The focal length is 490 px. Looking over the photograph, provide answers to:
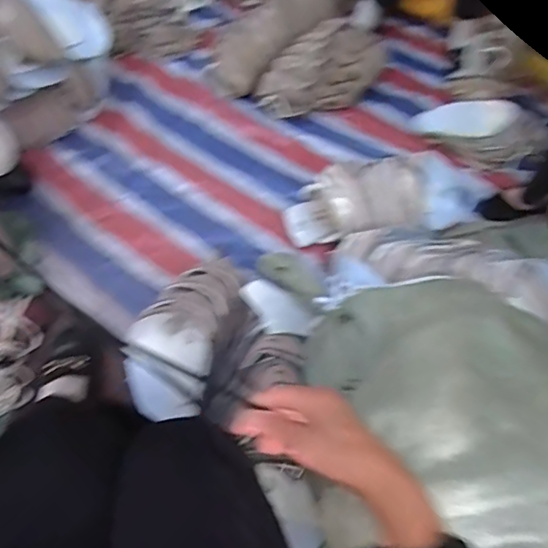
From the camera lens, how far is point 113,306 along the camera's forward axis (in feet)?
3.446

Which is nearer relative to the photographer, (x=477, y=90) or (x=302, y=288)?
(x=302, y=288)

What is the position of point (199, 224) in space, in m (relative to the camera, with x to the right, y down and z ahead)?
(-0.175, -0.117, 1.166)

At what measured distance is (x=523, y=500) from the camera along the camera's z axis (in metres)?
0.500

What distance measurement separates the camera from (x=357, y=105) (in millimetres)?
1342

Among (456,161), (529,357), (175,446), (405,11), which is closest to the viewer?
(175,446)

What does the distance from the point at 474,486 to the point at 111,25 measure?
4.812ft

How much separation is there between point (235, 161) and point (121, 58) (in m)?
0.491

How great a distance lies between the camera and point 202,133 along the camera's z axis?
129.7cm

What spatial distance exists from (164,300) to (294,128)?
703mm

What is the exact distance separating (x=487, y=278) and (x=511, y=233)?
11.27 inches

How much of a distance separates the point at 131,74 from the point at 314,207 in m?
0.734

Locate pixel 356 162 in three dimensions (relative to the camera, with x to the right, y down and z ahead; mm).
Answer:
(169, -230, 1016)

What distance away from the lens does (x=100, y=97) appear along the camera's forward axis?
4.380 feet

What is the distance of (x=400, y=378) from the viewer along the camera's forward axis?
0.589m

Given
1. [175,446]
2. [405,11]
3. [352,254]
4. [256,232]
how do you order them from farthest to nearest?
1. [405,11]
2. [256,232]
3. [352,254]
4. [175,446]

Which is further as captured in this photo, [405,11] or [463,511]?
[405,11]

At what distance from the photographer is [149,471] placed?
0.444m

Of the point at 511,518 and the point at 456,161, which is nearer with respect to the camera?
the point at 511,518

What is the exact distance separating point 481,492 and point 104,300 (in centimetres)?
80.3

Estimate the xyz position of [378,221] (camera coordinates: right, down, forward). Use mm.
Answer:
(215, -107, 1012)

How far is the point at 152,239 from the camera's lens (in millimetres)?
1139

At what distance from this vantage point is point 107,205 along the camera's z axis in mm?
1182
